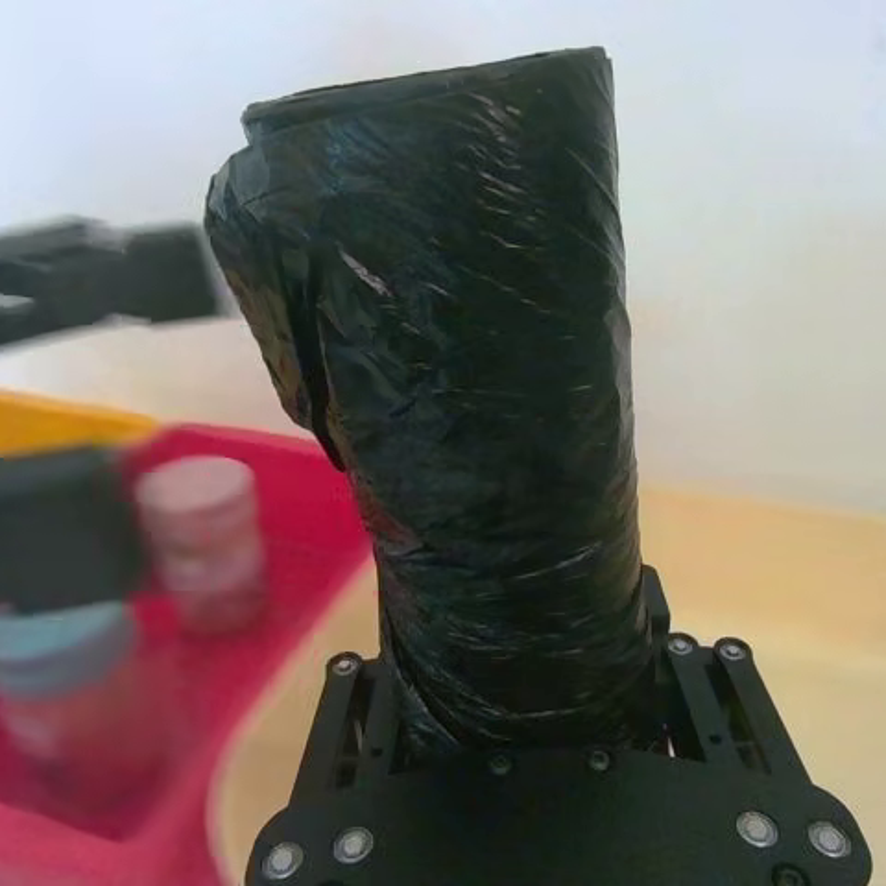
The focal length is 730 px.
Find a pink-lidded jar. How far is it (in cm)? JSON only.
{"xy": [200, 512], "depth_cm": 33.1}
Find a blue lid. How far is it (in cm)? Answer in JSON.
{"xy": [48, 654], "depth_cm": 24.5}
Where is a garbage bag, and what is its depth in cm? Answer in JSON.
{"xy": [418, 244], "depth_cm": 8.5}
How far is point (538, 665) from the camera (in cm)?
11.7
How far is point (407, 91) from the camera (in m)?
0.08
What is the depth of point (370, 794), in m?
0.11
